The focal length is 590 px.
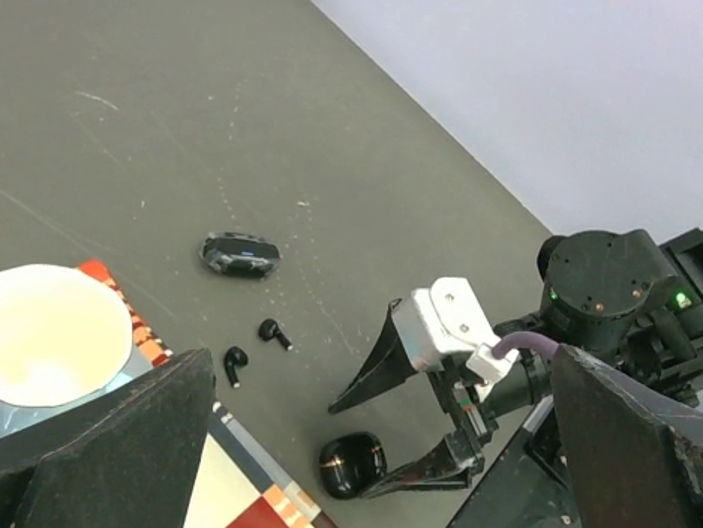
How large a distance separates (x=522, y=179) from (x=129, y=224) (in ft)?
1.850

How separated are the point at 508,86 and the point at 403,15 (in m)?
0.200

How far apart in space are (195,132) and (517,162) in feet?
1.540

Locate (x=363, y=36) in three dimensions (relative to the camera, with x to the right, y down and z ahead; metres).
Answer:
(0.020, -0.363, 0.950)

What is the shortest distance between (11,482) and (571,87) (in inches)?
32.21

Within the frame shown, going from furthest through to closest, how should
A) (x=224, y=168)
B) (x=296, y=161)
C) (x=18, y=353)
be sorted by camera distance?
(x=296, y=161) > (x=224, y=168) > (x=18, y=353)

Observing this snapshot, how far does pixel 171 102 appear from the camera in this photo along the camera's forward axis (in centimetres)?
62.5

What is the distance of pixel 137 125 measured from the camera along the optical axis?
0.582 metres

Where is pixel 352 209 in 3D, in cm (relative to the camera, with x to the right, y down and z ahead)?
(0.2, -5.9, 64.7)

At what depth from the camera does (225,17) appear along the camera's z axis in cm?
77.8

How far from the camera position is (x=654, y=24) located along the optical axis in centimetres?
68.8

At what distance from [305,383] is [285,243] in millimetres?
149

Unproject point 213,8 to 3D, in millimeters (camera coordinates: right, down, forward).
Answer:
(-179, -331, 778)

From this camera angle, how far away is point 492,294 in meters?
0.660

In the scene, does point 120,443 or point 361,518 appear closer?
point 120,443

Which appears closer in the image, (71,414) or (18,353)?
(71,414)

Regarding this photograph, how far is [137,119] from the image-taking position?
588mm

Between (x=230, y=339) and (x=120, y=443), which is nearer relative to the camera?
(x=120, y=443)

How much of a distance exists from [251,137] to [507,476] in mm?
432

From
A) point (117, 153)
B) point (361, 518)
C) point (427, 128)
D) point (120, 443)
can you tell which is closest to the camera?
point (120, 443)

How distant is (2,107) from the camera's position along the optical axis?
52.2cm

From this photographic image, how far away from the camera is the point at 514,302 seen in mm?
672

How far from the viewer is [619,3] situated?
0.704 metres
